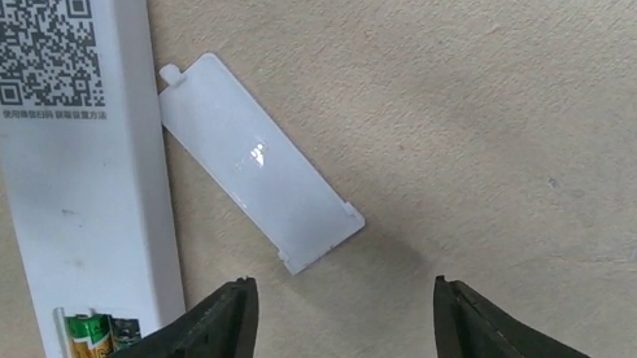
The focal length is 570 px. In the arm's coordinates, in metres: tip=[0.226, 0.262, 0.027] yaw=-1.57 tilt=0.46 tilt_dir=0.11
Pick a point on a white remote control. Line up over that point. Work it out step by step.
White remote control: pixel (53, 8)
Spot straight below the gripper: (349, 249)
Error right in the picture ~ -0.063 m
Error up in the picture ~ 0.069 m
Picture right, in the arm's axes = (cos(yaw), sin(yaw)) = (cos(-1.57), sin(-1.57)) = (0.001, -1.000)
Picture up, in the arm's axes = (-sin(yaw), cos(yaw)) = (1.000, 0.001)
Move = error right * picture right + error up * picture up = -0.063 * (0.001, -1.000) + 0.069 * (1.000, 0.001) = (0.069, 0.063) m
New position = tip + move = (0.226, 0.262) + (0.069, 0.063) = (0.295, 0.325) m
Distance to move = sqrt(0.069**2 + 0.063**2) = 0.093 m
Lined up already (within 0.02 m)? 0.093 >= 0.02, so no
